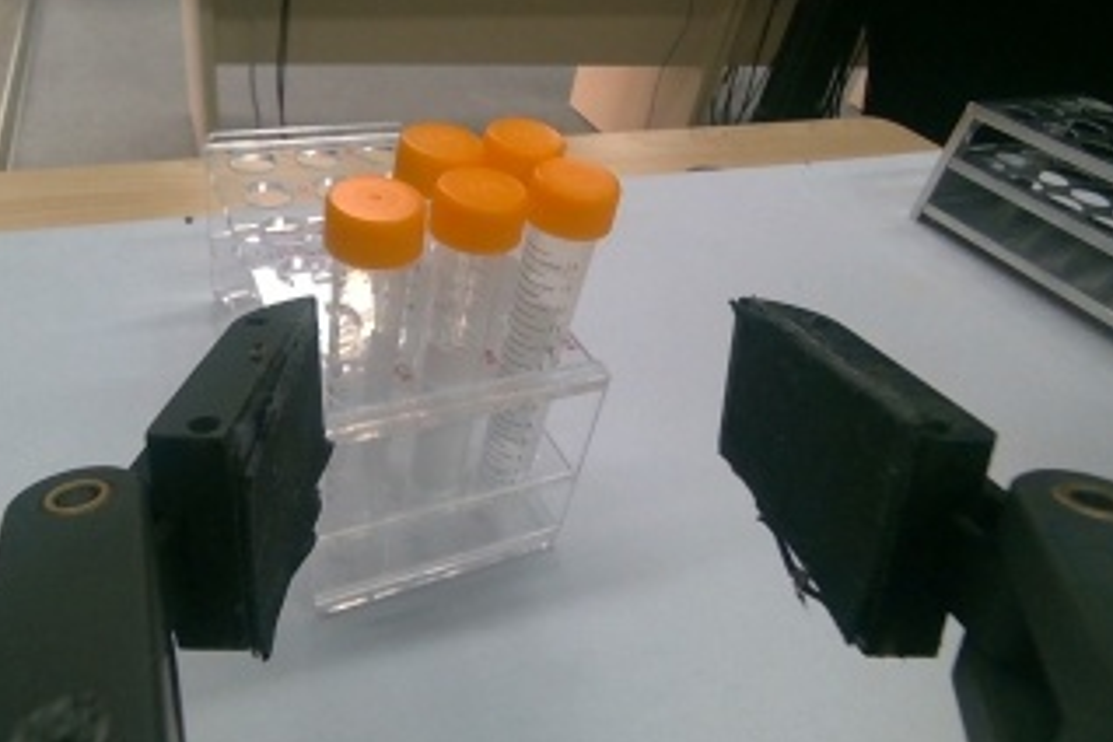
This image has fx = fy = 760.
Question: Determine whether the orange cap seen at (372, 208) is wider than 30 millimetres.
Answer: no

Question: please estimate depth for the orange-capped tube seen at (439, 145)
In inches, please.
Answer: roughly 7.1 inches

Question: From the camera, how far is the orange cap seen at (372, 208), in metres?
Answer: roughly 0.155 metres

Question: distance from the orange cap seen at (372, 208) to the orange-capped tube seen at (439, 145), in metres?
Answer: roughly 0.034 metres

